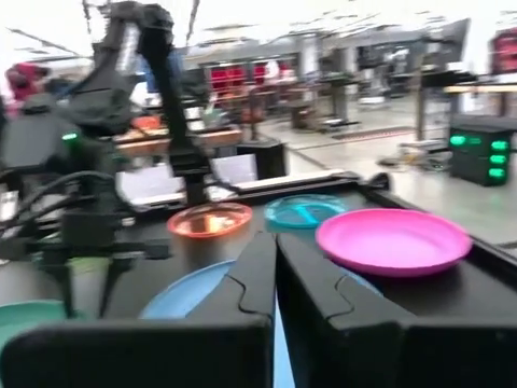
Query: How should I move, left or right, to get my gripper in line with the blue plate @ (173, 303)?
Result: left
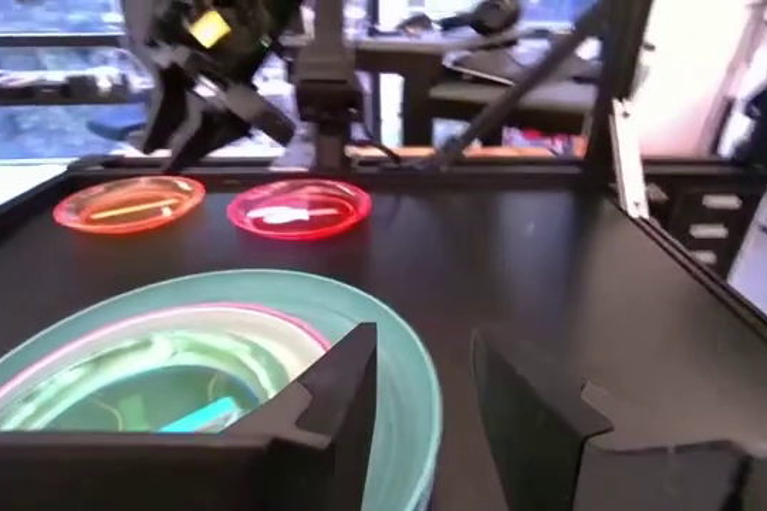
Query: How should I move, left or right, to get my gripper in line with the teal plate @ (308, 297)?
Result: left
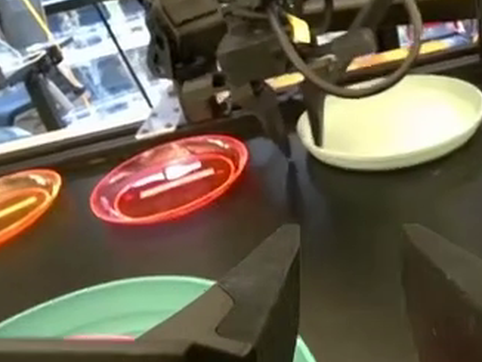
Query: How should I move, left or right, to get my gripper in line with the green plate @ (98, 311)?
Result: left
